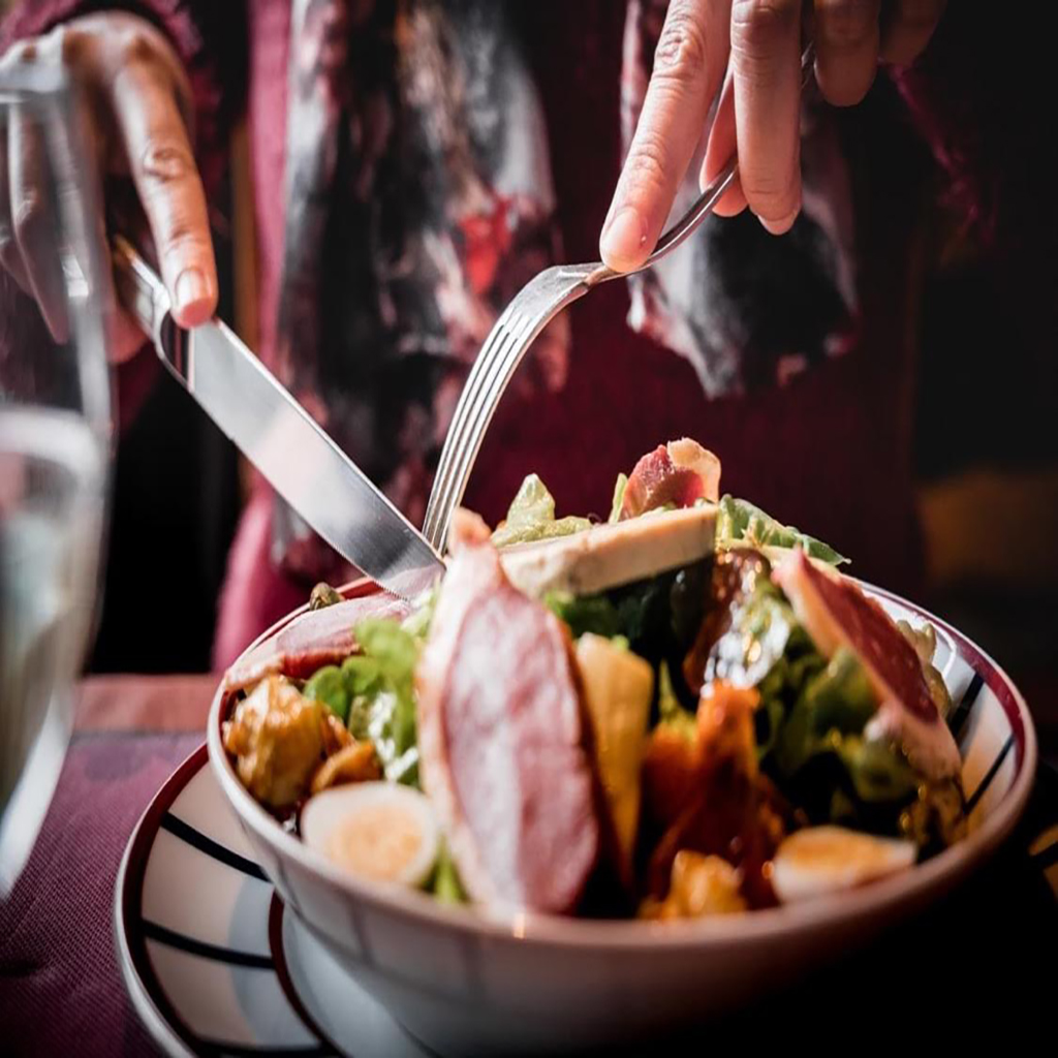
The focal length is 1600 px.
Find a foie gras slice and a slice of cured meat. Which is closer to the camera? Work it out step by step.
Foie gras slice: at (613, 553), depth ≈ 40.0 cm
Slice of cured meat: at (508, 740), depth ≈ 35.2 cm
Compare the depths: 35.2 < 40.0
Closer to the camera: slice of cured meat
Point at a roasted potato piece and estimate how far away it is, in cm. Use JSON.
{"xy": [280, 741], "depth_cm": 38.7}
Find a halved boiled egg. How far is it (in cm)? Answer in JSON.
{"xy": [834, 862], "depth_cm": 34.7}
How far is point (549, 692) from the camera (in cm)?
35.7
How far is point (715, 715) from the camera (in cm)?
36.0
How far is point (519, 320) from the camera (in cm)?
49.3
